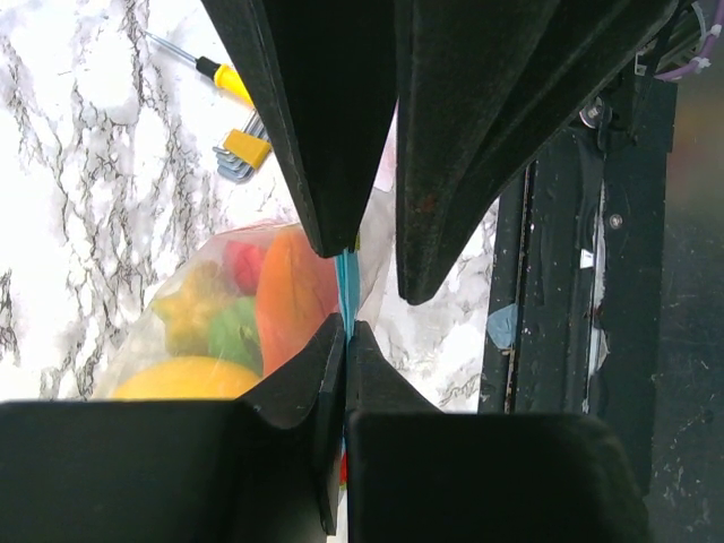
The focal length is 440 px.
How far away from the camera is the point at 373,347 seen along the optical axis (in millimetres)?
114

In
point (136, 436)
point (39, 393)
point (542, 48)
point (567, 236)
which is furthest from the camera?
point (567, 236)

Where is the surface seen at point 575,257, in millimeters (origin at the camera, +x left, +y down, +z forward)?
(-181, -17, 380)

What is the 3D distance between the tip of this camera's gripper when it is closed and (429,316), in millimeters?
222

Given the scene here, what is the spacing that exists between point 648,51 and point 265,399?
473 mm

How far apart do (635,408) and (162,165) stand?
440 mm

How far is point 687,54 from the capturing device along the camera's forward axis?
0.402 m

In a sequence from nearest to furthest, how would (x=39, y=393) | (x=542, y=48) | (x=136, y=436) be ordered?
1. (x=136, y=436)
2. (x=542, y=48)
3. (x=39, y=393)

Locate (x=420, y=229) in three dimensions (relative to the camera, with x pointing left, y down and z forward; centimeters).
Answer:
(-1.0, -0.9, 8.1)

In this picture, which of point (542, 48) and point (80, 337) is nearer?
point (542, 48)

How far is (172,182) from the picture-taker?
350mm

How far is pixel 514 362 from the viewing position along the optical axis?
1.230 feet

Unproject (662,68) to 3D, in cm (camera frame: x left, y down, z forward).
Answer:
(-27.1, -19.0, 40.0)

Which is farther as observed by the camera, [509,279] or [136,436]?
[509,279]

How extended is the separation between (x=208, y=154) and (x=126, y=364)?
174 millimetres

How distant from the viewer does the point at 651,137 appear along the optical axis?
393 mm

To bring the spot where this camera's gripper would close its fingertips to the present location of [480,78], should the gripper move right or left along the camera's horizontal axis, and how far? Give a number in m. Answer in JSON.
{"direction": "right", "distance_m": 0.020}

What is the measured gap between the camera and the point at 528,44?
0.048 meters

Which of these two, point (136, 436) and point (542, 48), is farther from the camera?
point (542, 48)

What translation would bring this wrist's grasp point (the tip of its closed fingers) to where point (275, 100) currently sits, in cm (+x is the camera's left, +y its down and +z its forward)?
(0.9, -5.0, -7.2)

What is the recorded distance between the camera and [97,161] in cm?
34.6

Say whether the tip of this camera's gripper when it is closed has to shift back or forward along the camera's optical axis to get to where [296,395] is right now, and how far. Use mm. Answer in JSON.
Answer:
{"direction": "back", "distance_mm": 66}

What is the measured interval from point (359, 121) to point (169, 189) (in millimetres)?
298

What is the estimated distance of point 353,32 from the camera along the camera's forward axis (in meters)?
0.081

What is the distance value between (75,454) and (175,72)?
1.294 feet

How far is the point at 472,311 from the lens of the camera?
36.7 centimetres

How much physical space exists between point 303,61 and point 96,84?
0.362 meters
